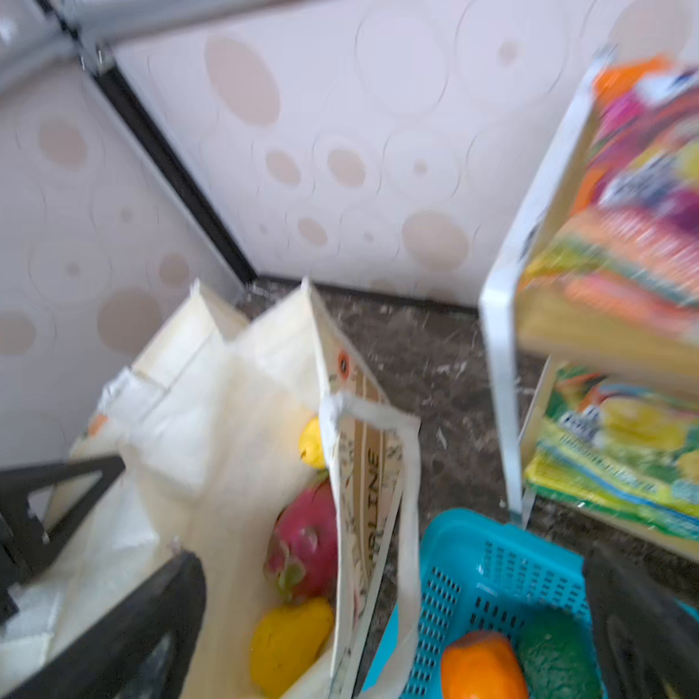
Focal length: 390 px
(1) If the pink dragon fruit at pixel (299, 566) is dragged toward the white handle, which side of the pink dragon fruit at pixel (299, 566) leads, right or left?
Solution: right
(2) Which would a lidar pulse from the camera bounce back from sooner: the smaller yellow pear-shaped fruit at pixel (311, 452) or the white handle?
Solution: the white handle
(3) Relative to the gripper in the camera image, which side does the smaller yellow pear-shaped fruit at pixel (311, 452) leave unoccupied, right or left?
Solution: right
(4) Suppose a tracker confused the two and placed the pink dragon fruit at pixel (299, 566) at the white handle's location. In the image, is its error toward the left or right?
Solution: right
(5) If the basket at pixel (494, 574) were pushed directly away from the centre of the photo, which way would it move in the image, left or right?
Solution: right
(6) With +z pointing forward from the camera, does the smaller yellow pear-shaped fruit at pixel (311, 452) have the lesser z coordinate compared with the white handle?
Solution: no
